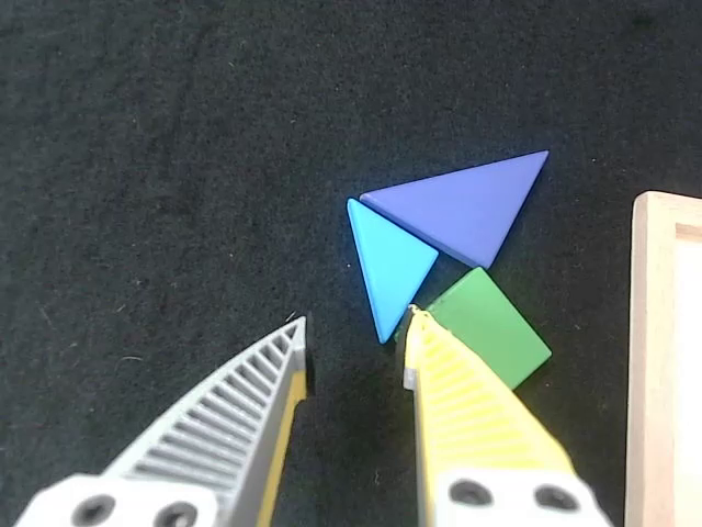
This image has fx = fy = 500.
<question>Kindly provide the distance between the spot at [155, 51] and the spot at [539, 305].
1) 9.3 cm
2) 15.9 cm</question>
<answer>2</answer>
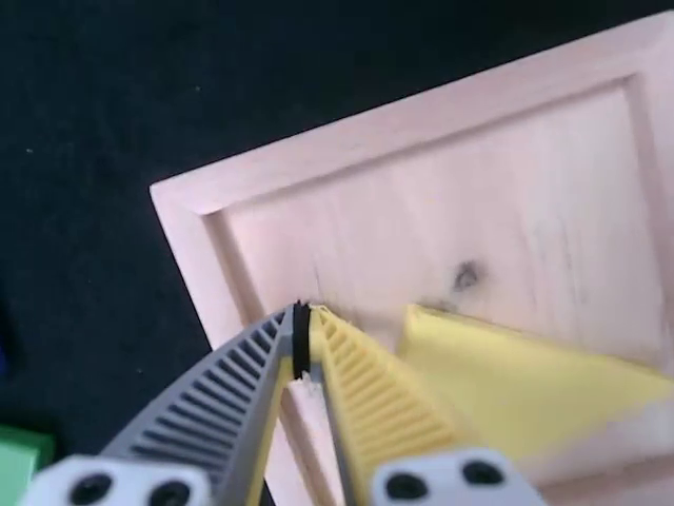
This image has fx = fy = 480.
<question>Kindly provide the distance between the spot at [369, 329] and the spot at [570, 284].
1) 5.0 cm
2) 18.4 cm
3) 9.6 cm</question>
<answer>1</answer>
